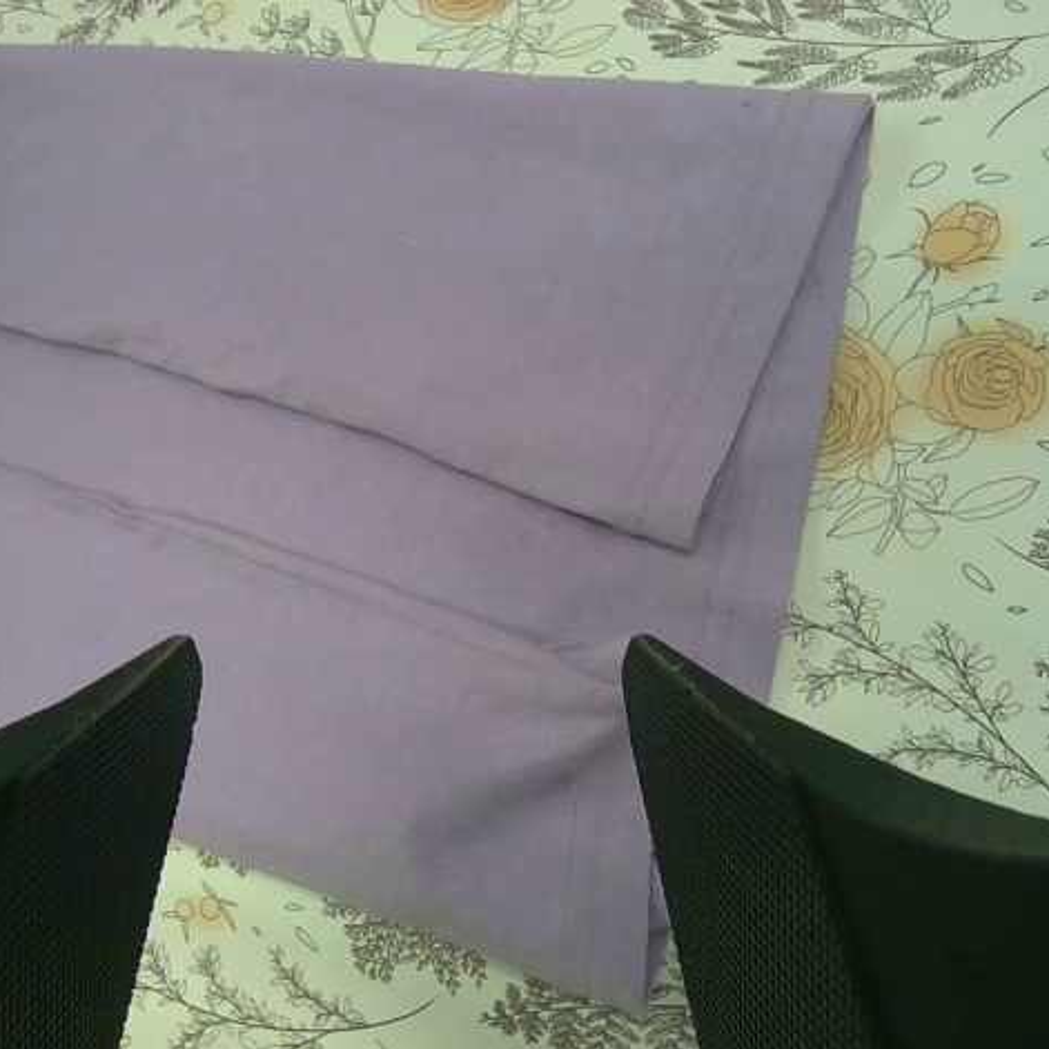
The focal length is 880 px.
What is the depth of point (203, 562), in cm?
28.1
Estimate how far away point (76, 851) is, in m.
0.10
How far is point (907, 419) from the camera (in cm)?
22.6
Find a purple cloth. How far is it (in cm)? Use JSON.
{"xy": [399, 384], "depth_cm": 26.3}
